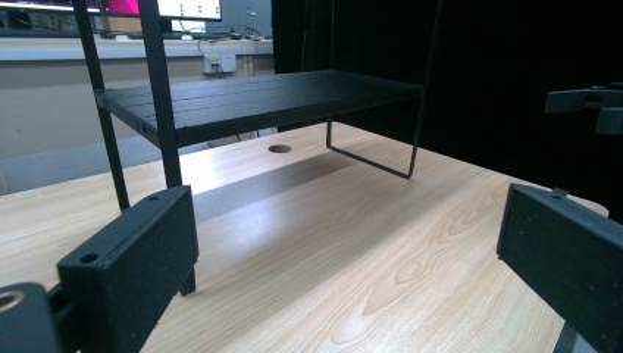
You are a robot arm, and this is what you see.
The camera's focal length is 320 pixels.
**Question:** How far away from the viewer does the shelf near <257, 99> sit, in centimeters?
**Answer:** 34.8 centimeters.

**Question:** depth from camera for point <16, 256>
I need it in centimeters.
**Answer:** 35.4 centimeters.

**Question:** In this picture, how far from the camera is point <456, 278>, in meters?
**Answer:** 0.344 meters.

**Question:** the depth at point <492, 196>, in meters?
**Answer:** 0.526 meters.

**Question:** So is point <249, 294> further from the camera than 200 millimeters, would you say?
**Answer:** Yes.

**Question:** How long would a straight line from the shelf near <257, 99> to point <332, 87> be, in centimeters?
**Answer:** 13.6 centimeters.

